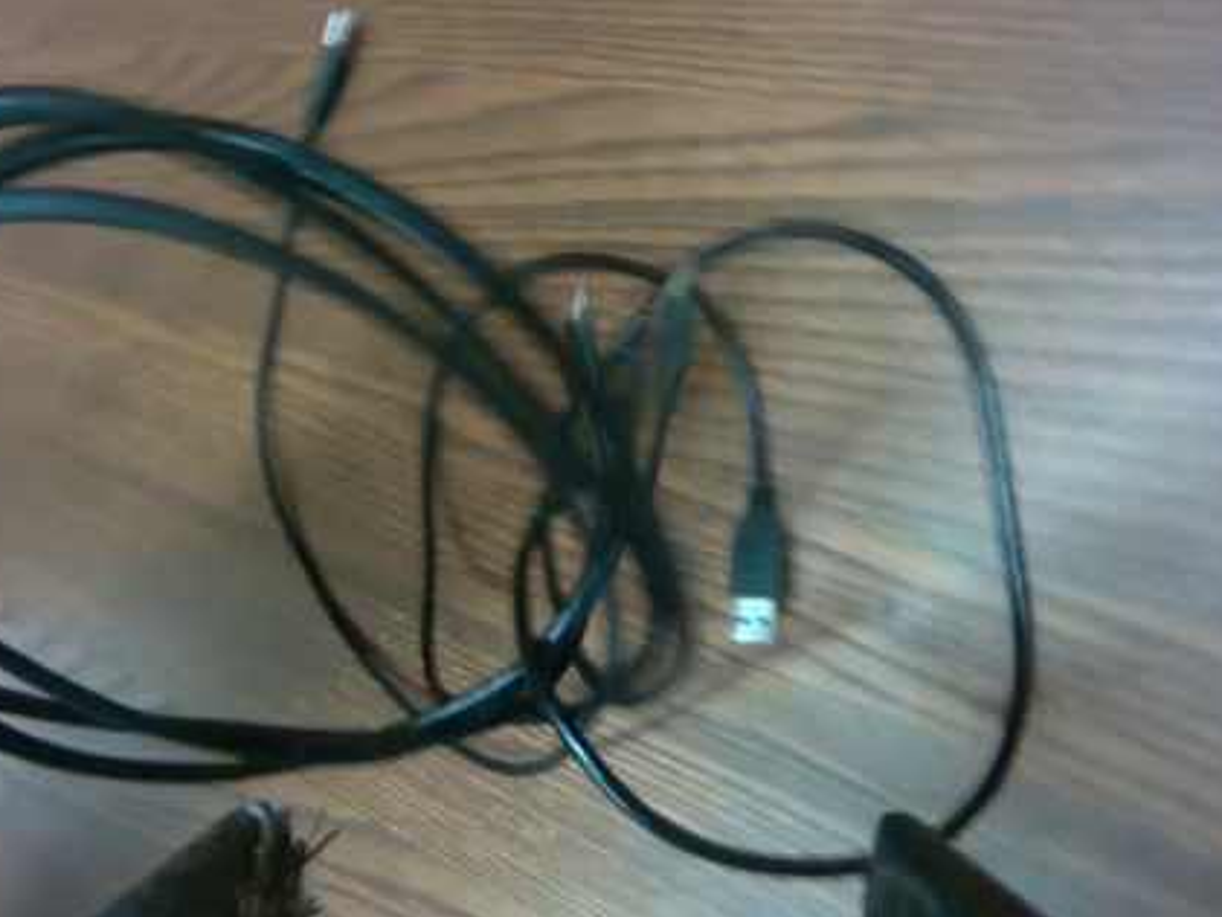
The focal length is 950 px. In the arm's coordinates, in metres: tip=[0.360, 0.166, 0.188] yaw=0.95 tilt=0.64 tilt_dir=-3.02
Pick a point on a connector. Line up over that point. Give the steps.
Connector: at (759, 561)
Where the gripper would land: (908, 654)
Error right in the picture ~ -0.043 m
Error up in the picture ~ 0.026 m
Picture right, in the arm's axes = (cos(yaw), sin(yaw)) = (cos(0.95), sin(0.95)) = (0.582, 0.813)
Picture up, in the arm's axes = (-sin(yaw), cos(yaw)) = (-0.813, 0.582)
Move = error right * picture right + error up * picture up = -0.043 * (0.582, 0.813) + 0.026 * (-0.813, 0.582) = (-0.046, -0.020) m
Goal = tip + move = (0.360, 0.166) + (-0.046, -0.020) = (0.314, 0.146) m
Length of the move = sqrt((-0.046)**2 + (-0.020)**2) = 0.050 m
Lined up already (within 0.02 m)? 0.050 >= 0.02, so no
